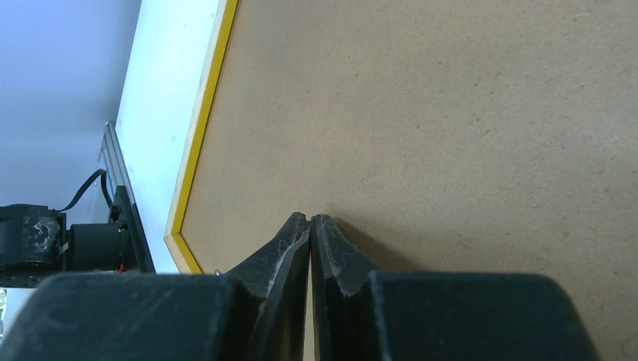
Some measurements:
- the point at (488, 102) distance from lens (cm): 10.5
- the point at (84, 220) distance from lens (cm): 64.3
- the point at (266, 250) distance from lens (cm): 9.6
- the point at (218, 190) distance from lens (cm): 24.3
